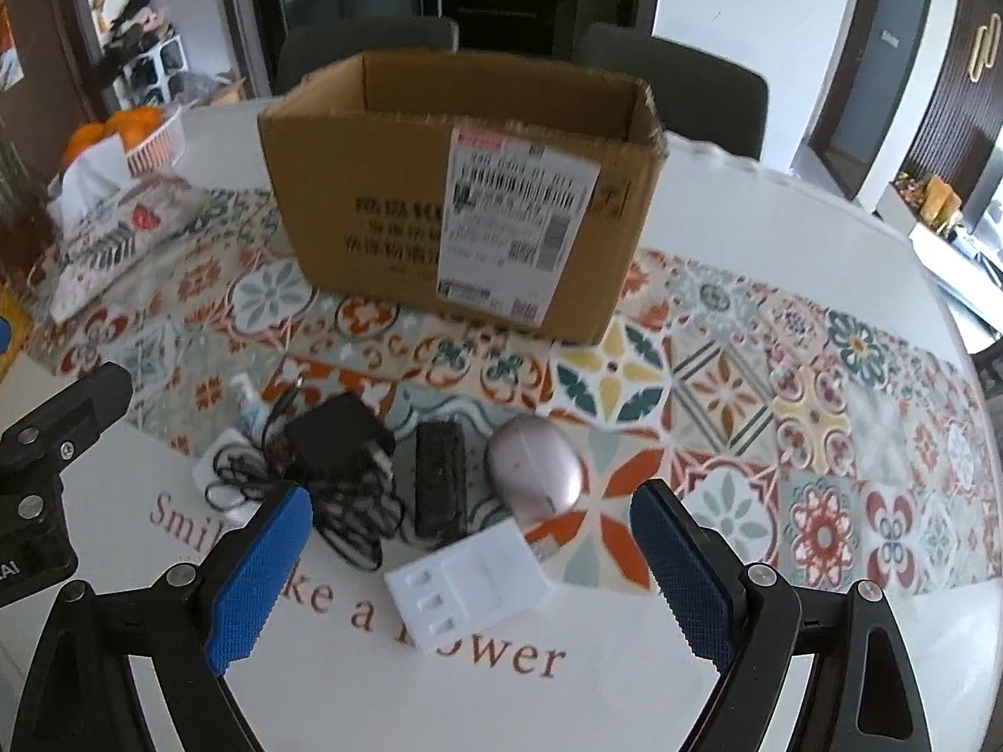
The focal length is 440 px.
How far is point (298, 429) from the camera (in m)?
0.232
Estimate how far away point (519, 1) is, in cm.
223.7
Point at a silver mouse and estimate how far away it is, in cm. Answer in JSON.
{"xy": [535, 469], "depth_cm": 22.2}
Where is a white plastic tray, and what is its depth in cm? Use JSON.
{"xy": [472, 585], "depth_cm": 20.0}
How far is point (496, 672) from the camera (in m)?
0.187
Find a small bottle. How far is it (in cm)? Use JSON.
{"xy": [246, 405], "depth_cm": 24.7}
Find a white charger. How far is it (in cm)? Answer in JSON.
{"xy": [225, 455], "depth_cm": 22.2}
